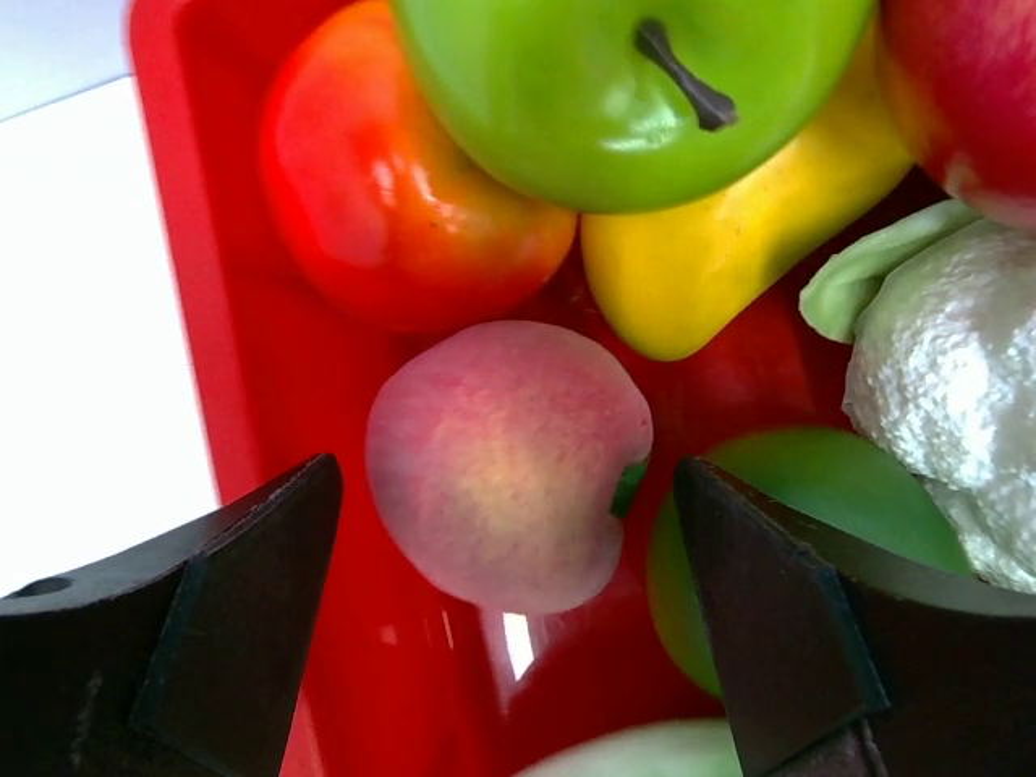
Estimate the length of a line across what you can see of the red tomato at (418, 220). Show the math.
Physical size ≈ 7.6 cm
Edges: (281, 67), (502, 314)
Apparent size = √((502 - 281)² + (314 - 67)²) = 331 px
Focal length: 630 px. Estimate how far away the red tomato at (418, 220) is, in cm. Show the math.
Distance from the camera = focal length · physical size / apparent size = 630 · 7.6 / 331 = 14.5 cm
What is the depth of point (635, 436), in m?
0.157
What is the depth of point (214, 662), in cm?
8.8
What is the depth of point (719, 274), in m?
0.149
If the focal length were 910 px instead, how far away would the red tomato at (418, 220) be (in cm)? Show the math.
Distance from the camera = focal length · physical size / apparent size = 910 · 7.6 / 331 = 20.9 cm
